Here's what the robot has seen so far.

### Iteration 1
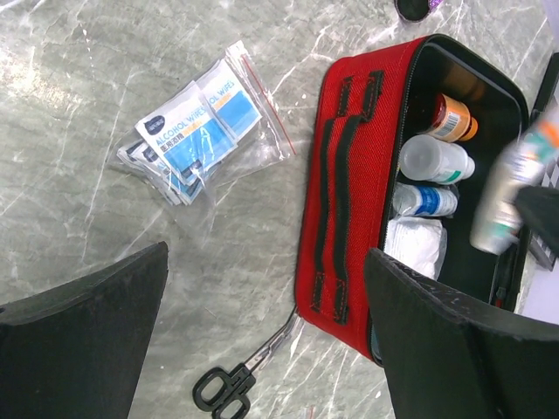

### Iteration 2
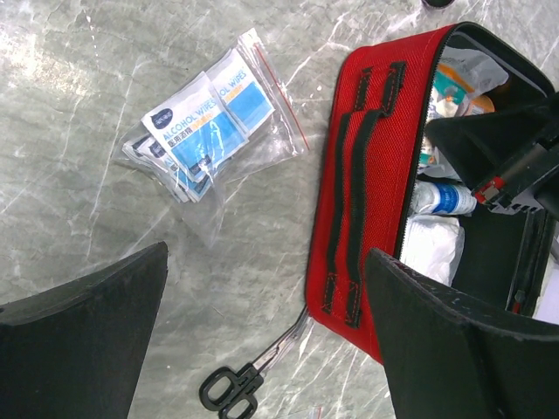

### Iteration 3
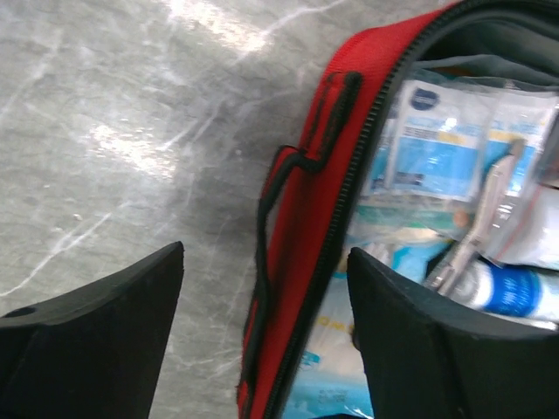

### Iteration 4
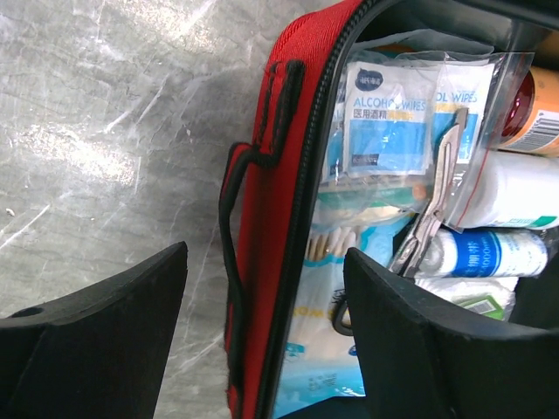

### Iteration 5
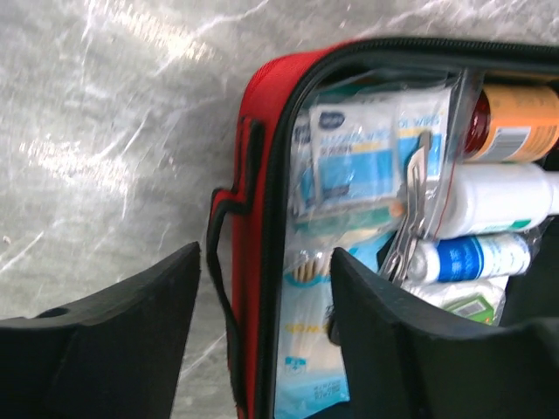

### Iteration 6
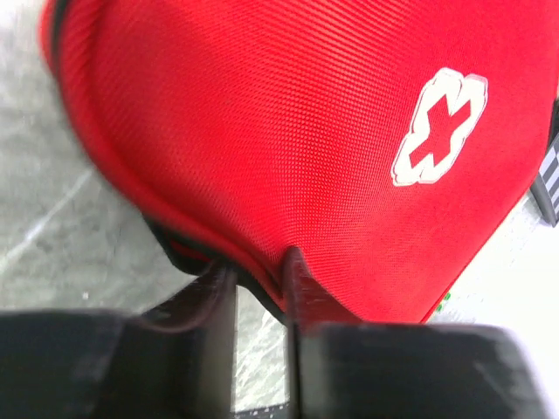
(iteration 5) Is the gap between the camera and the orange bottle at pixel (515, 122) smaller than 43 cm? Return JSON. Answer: {"estimate": true}
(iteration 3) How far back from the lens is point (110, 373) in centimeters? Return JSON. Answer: {"estimate_cm": 9}
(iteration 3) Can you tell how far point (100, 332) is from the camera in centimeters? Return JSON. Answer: {"estimate_cm": 8}
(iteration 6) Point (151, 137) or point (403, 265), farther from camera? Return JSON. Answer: {"estimate": "point (403, 265)"}
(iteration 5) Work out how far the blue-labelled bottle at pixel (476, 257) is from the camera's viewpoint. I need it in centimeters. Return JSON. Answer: {"estimate_cm": 22}
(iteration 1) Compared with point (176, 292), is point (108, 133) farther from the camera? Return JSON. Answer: {"estimate": false}
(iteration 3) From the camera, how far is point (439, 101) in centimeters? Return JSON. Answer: {"estimate_cm": 15}
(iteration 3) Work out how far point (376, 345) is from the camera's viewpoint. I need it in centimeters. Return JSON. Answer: {"estimate_cm": 11}
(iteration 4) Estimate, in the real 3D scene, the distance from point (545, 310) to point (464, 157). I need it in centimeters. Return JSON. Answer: {"estimate_cm": 15}
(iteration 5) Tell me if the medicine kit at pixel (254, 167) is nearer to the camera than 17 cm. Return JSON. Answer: {"estimate": true}
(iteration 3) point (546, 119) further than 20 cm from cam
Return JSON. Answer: {"estimate": false}
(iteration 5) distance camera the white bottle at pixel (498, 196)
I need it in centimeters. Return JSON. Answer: {"estimate_cm": 19}
